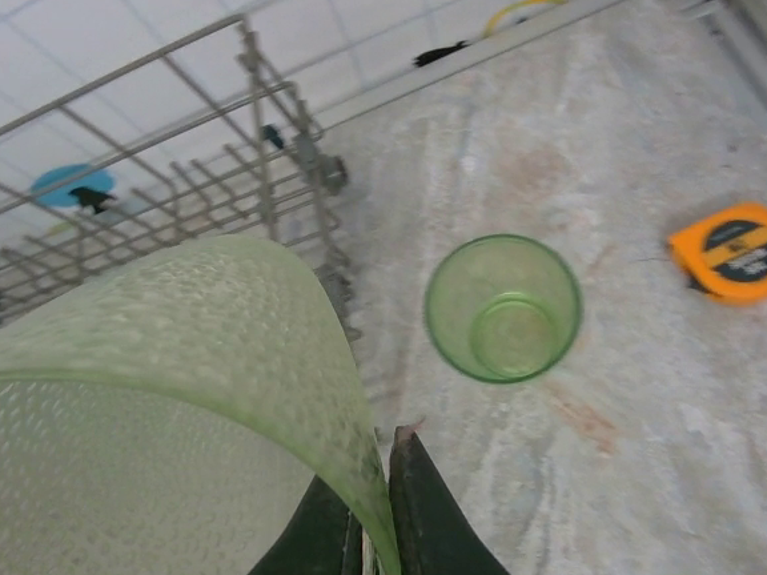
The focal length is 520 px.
I'm about to grab the smooth green cup. How wide is it? Use metres. Roughly is fine. Number only.
=> 0.08
For this image, determine the depth of the orange tape measure. Use metres. Roughly is fine. Number only.
=> 0.31
How far away from the viewer does the smooth green cup sit? Use metres. Roughly is fine. Number only.
=> 0.37
